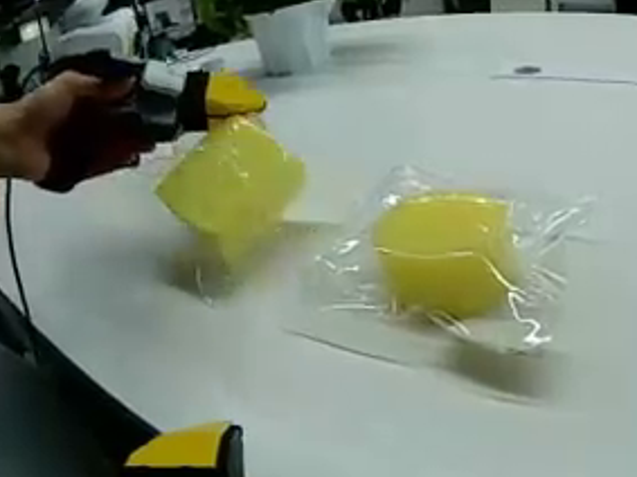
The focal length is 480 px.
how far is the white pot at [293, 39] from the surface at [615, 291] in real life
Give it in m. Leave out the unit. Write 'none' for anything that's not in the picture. 0.727
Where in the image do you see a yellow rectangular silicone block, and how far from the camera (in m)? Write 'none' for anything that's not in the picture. [230, 187], 0.335 meters
